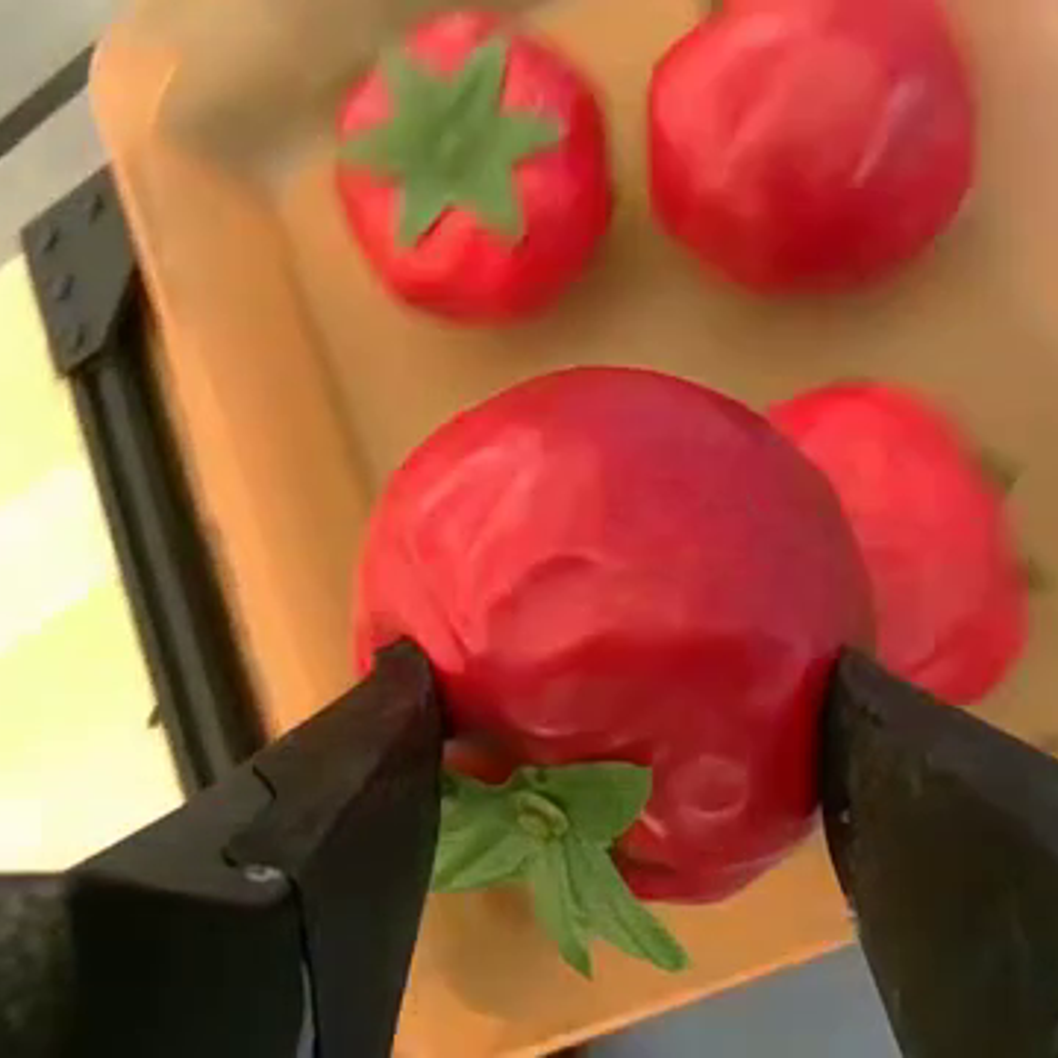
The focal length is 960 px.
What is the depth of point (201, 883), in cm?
6.0
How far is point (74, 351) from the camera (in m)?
0.298
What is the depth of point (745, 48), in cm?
18.3
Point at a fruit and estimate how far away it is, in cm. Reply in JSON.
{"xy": [474, 151], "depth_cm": 20.5}
